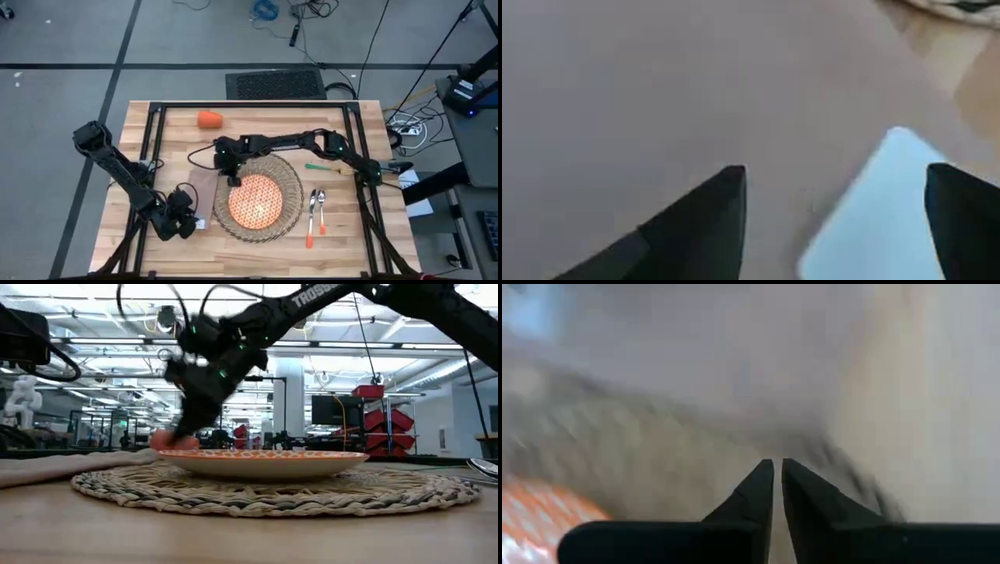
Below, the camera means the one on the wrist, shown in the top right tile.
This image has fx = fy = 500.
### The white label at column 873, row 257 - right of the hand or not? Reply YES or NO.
YES.

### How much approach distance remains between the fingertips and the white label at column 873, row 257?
2.1 cm.

